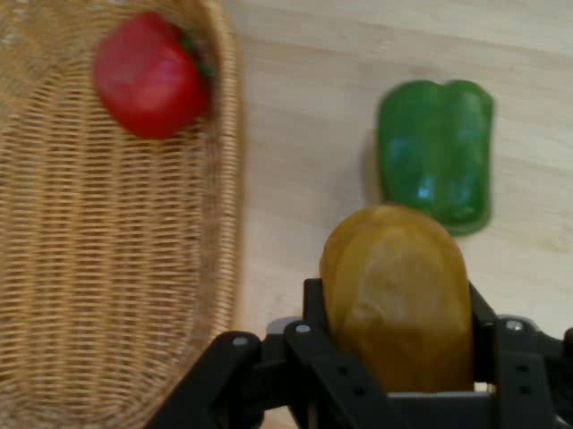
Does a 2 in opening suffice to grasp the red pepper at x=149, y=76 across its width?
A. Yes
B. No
B
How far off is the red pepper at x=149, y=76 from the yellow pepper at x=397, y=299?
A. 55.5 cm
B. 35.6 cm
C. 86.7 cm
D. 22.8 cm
D
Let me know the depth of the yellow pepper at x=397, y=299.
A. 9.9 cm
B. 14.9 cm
B
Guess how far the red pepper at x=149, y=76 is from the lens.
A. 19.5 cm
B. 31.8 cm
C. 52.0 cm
B
